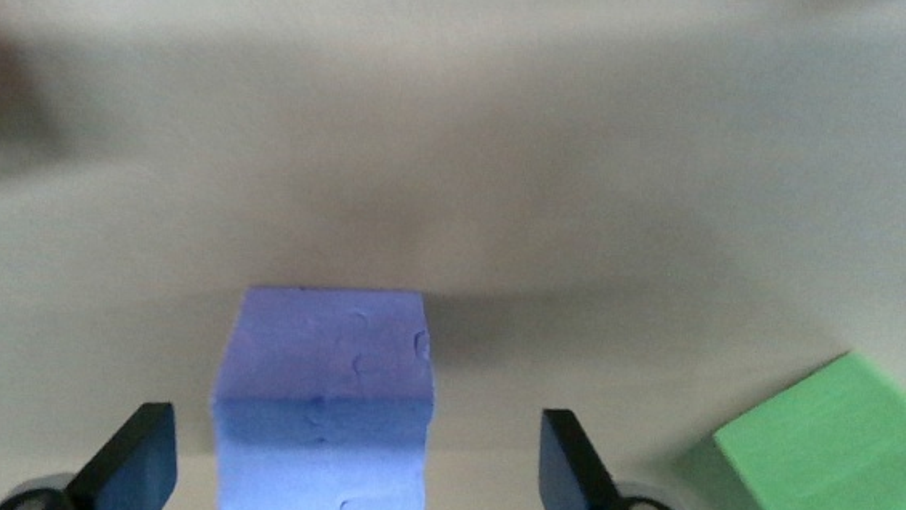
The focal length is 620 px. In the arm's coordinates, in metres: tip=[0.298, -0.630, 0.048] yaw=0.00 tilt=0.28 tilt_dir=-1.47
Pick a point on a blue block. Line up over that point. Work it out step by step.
Blue block: at (323, 387)
Going straight down, the gripper lands at: (358, 440)
Offset right in the image ≈ -0.009 m
Offset up in the image ≈ 0.018 m
Image right, in the arm's axes = (cos(yaw), sin(yaw)) = (cos(0.00), sin(0.00)) = (1.000, 0.000)
Image up, in the arm's axes = (-sin(yaw), cos(yaw)) = (0.000, 1.000)
Move = offset right * image right + offset up * image up = -0.009 * (1.000, 0.000) + 0.018 * (0.000, 1.000) = (-0.009, 0.018) m
Target = tip + move = (0.298, -0.630) + (-0.009, 0.018) = (0.289, -0.612) m
Length of the move = sqrt((-0.009)^2 + 0.018^2) = 0.02012 m
Lined up before moving (within 0.02 m)? 0.02012 >= 0.02, so no
